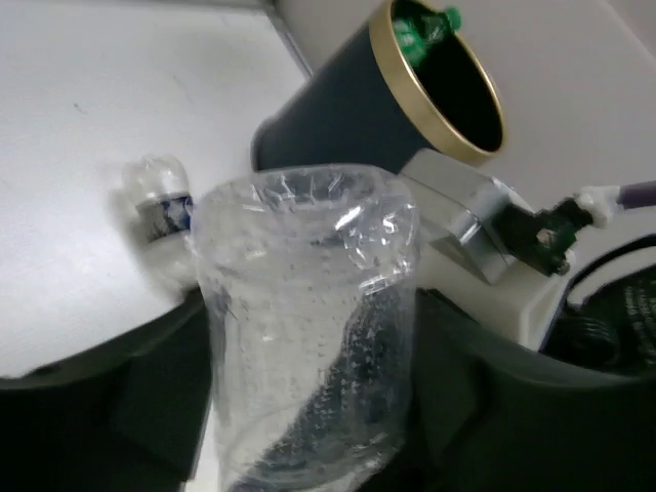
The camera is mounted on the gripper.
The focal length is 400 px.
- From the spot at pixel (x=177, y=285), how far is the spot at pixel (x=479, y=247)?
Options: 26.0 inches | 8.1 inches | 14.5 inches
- 14.5 inches
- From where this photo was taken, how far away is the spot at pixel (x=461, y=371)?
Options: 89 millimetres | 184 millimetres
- 89 millimetres
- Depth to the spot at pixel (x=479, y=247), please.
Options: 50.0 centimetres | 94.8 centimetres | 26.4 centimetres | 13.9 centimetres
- 13.9 centimetres
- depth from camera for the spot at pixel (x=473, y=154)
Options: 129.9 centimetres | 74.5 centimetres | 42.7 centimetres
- 42.7 centimetres
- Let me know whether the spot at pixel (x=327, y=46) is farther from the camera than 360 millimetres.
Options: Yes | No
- Yes
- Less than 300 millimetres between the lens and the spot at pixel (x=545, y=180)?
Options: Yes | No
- No
